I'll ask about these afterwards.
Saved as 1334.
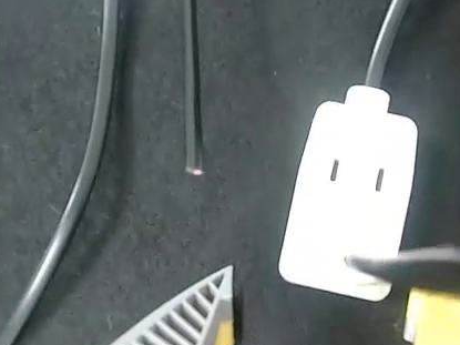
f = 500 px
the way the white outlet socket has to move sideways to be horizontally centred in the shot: left.
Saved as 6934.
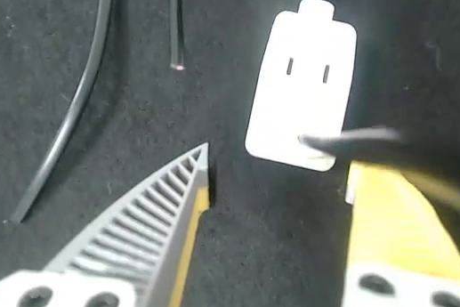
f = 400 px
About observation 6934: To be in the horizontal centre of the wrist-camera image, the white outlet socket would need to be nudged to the left.
